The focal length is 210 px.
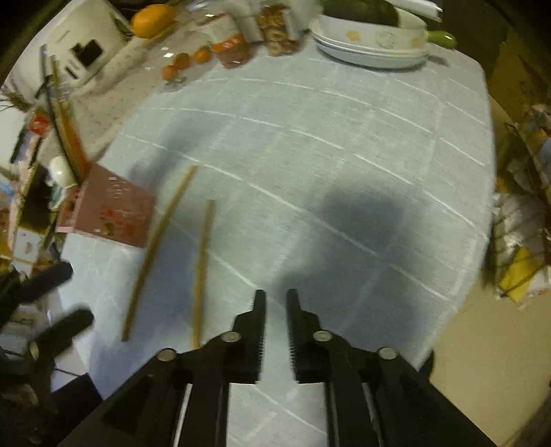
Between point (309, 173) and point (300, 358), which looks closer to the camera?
point (300, 358)

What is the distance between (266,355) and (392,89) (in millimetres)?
304

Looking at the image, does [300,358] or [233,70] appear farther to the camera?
[233,70]

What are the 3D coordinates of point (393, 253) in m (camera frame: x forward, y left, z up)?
(0.144, -0.089, -0.009)

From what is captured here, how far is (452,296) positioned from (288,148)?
0.197 metres

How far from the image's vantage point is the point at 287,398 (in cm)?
14.0

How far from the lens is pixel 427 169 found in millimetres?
147

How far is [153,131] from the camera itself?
275 mm

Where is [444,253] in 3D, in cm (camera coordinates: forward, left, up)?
(13.1, -13.3, -1.0)

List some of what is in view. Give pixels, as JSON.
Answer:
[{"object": "wire rack", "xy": [520, 234]}]

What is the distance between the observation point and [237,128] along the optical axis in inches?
8.49

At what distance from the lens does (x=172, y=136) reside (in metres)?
0.251

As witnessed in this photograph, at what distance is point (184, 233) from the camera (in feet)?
0.664

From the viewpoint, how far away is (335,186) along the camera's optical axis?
0.555 feet

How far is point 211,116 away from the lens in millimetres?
235

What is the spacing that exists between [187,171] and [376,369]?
0.819ft

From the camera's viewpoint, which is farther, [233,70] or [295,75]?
[233,70]

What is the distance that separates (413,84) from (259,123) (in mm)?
203
